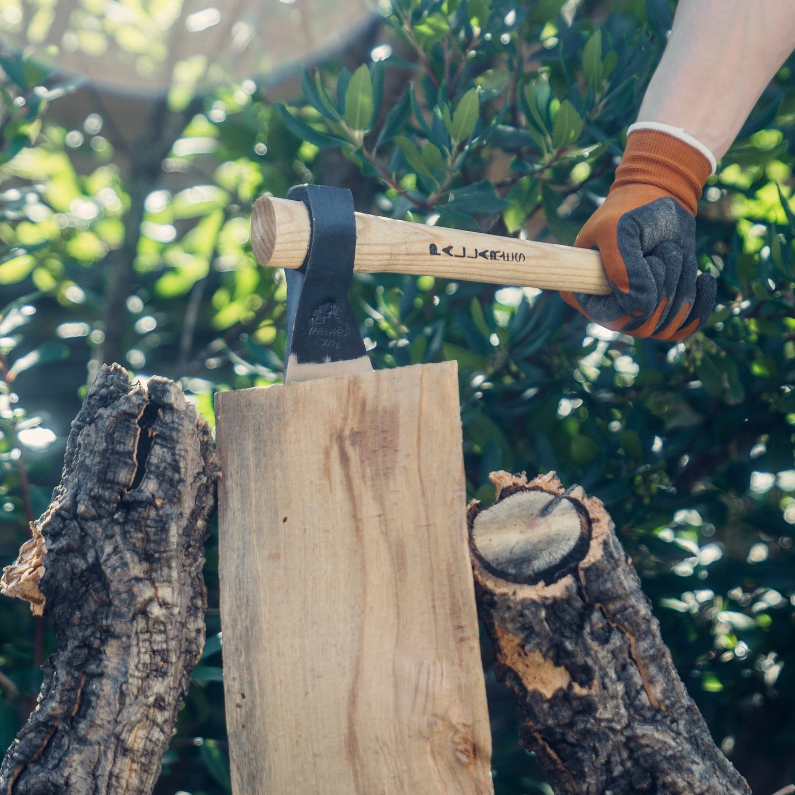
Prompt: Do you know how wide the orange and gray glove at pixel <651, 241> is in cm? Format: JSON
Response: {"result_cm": 10.0}

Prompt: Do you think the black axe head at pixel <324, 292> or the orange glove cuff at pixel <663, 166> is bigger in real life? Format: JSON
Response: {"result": "black axe head"}

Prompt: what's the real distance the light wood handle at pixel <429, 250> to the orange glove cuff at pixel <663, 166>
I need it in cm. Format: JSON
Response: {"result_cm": 22.9}

